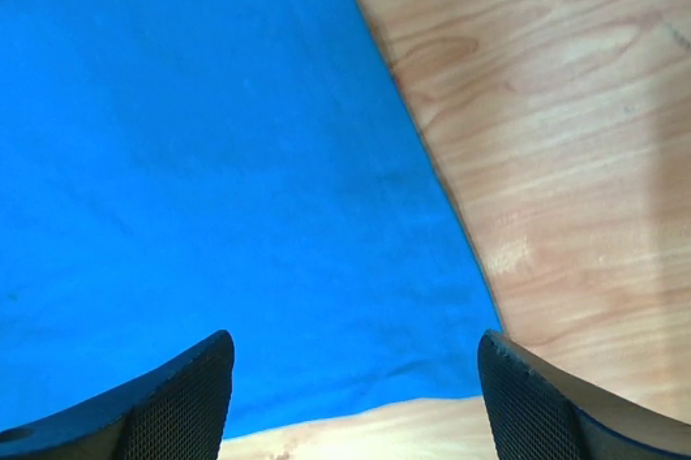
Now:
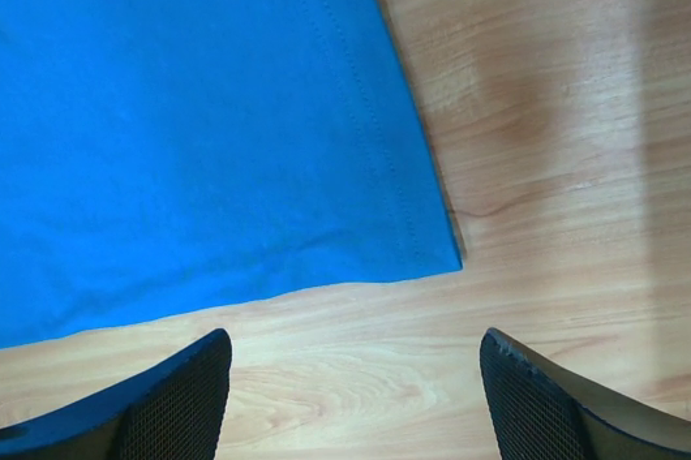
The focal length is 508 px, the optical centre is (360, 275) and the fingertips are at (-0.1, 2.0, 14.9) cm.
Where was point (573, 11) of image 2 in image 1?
[604, 204]
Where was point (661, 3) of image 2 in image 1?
[670, 199]
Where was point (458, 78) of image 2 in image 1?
[514, 250]
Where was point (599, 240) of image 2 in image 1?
[631, 357]
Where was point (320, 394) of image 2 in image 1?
out of view
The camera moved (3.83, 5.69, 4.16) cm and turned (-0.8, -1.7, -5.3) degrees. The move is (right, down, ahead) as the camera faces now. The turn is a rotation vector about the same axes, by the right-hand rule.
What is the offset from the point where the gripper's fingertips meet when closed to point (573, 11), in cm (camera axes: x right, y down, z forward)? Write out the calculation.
Match in image 1: (604, 204)
Lens distortion: small
With the camera's turn undone = (604, 204) rotated by (0.8, 1.7, 5.3) degrees = (629, 220)
Disparity in y = 220 - 11 = 209 px
Pixels from centre = 220 - 275 = -55 px
Depth = (focal length × move down - pixels from centre × move ahead) / disparity = (508 × 5.69 - (-55) × 4.16) / 209 = (2890.52 - (-228.8)) / 209 = 3119.32 / 209 = 14.9 cm
Right of the camera ≈ 6.3 cm
Down from the camera ≈ -7.9 cm
From the fingertips = (right, down, depth) - fingertips = (6.3, -7.9, 14.9) - (-0.1, 2.0, 14.9) = (6.4, -9.9, 0.0) cm
Between the fingers? no
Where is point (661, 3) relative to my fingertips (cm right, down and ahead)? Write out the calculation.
Match in image 1: (670, 199)
Lens distortion: small
With the camera's turn undone = (670, 199) rotated by (0.8, 1.7, 5.3) degrees = (698, 221)
Disparity in y = 221 - 3 = 218 px
Pixels from centre = 221 - 275 = -54 px
Depth = (focal length × move down - pixels from centre × move ahead) / disparity = (508 × 5.69 - (-54) × 4.16) / 218 = (2890.52 - (-224.64)) / 218 = 3115.16 / 218 = 14.3 cm
Right of the camera ≈ 8.6 cm
Down from the camera ≈ -7.8 cm
From the fingertips = (right, down, depth) - fingertips = (8.6, -7.8, 14.3) - (-0.1, 2.0, 14.9) = (8.7, -9.8, -0.6) cm
Between the fingers? no
